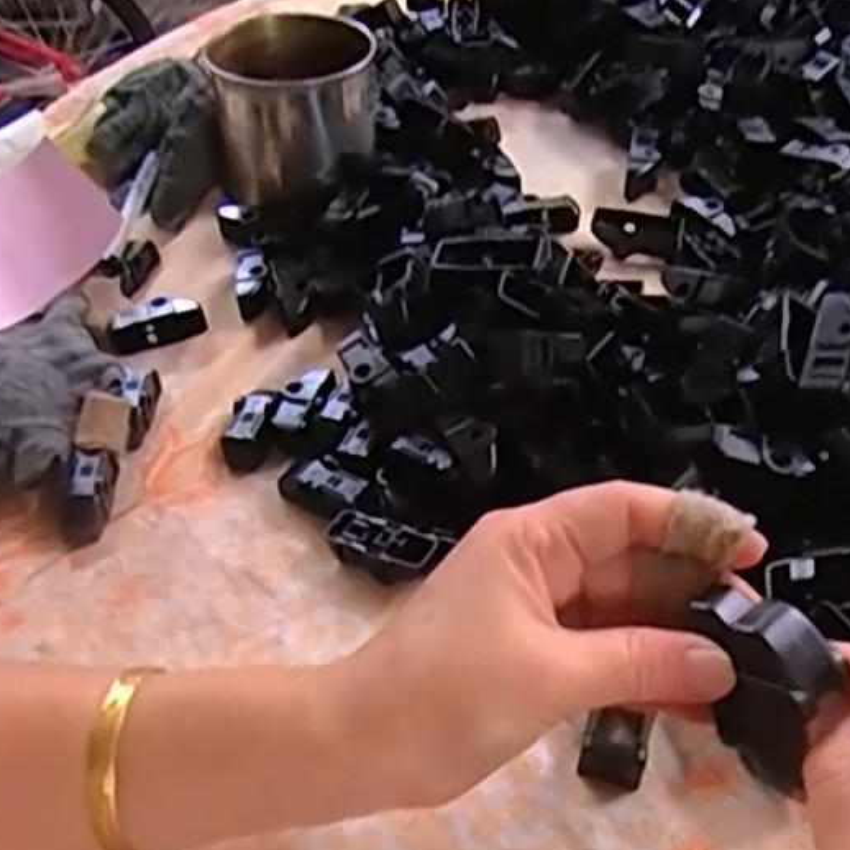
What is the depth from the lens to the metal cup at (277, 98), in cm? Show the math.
Edge pixels: (288, 12), (287, 198)
Physical size across the line of sight ≈ 11.2 cm
Size in pixels = √((288 - 287)² + (198 - 12)²) = 186 px
Focal length ≈ 970 px
Distance = focal length · physical size / size in pixels = 970 · 11.2 / 186 = 58.4 cm
